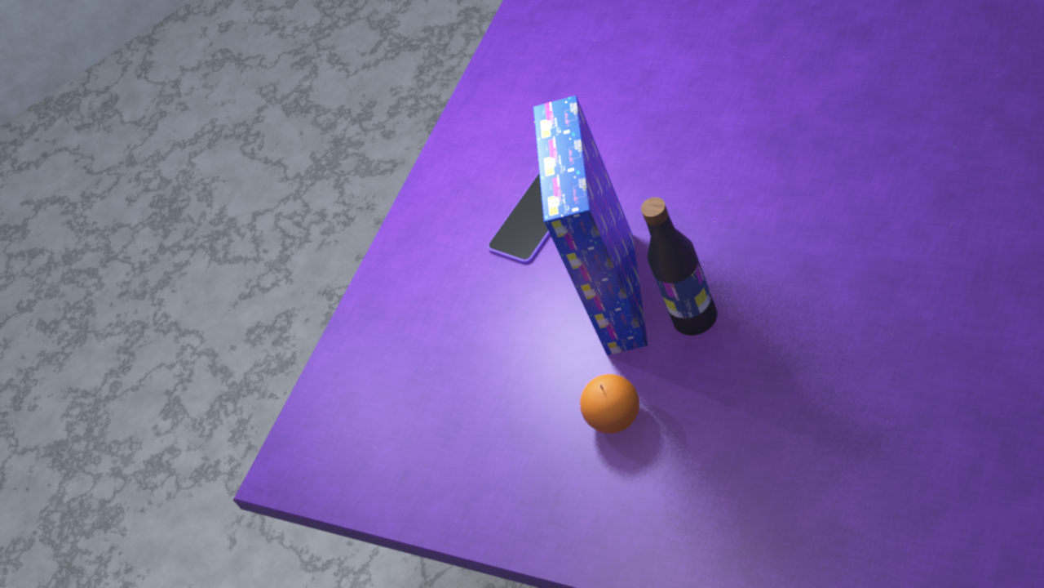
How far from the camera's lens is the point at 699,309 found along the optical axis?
81.66 inches

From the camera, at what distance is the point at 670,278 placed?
2.019 m

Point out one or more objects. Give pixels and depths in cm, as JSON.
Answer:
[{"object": "bottle", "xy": [678, 272], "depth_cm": 200.9}]

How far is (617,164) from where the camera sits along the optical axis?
91.84 inches

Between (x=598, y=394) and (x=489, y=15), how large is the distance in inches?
85.44

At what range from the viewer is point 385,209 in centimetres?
373.2

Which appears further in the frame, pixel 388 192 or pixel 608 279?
pixel 388 192

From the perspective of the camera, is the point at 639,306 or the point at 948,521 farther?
the point at 639,306

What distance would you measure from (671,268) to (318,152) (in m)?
2.051

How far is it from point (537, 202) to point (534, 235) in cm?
6.0

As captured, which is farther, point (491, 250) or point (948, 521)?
point (491, 250)

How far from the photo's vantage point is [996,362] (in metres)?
1.954

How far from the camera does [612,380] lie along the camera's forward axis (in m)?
2.026

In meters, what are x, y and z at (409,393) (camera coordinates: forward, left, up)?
(2.200, 0.152, -0.134)

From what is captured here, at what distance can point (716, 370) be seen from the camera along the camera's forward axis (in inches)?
81.49

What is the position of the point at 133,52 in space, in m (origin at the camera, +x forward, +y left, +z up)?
(4.375, 1.047, 0.650)

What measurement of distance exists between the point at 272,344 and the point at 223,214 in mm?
454

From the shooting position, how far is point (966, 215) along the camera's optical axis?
6.870ft
